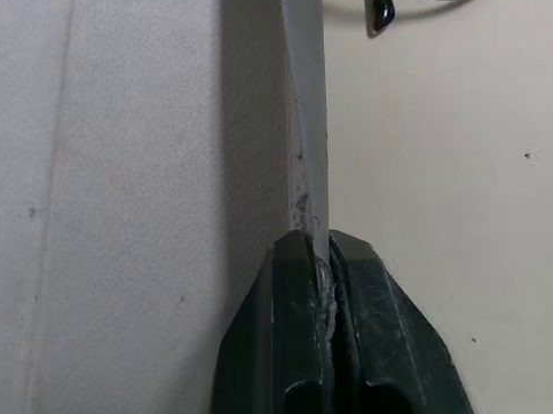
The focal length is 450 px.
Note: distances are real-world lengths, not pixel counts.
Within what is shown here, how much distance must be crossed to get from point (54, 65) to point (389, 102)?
8.9 centimetres

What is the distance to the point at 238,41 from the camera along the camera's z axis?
120 mm

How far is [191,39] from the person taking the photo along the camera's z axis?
0.397ft

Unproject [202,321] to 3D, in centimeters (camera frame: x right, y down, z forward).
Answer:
(-1.6, 2.4, 9.5)

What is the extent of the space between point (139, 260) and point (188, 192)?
0.062 feet

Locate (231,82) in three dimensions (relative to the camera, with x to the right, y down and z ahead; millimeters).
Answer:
(-11, -32, 115)

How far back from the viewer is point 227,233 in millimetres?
102

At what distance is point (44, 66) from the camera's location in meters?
0.117

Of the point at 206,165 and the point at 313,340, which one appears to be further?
the point at 206,165

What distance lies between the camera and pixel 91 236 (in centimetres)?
10.2

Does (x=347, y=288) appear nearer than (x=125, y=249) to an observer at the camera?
Yes

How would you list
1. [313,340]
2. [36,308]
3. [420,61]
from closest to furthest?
[313,340] < [36,308] < [420,61]

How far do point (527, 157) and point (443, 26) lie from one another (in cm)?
4.2

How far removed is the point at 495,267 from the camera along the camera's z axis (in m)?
0.106

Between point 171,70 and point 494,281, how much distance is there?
0.313 ft

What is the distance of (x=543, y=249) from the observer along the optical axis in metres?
0.107

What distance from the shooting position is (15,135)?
109 mm

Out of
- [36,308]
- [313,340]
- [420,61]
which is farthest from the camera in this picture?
[420,61]

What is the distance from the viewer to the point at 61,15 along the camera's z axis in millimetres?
125

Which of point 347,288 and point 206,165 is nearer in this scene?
point 347,288

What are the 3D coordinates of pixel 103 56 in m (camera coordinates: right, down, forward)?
(-0.046, -0.041, 0.120)

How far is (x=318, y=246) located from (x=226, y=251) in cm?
2.7

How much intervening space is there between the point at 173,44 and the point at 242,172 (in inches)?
1.70
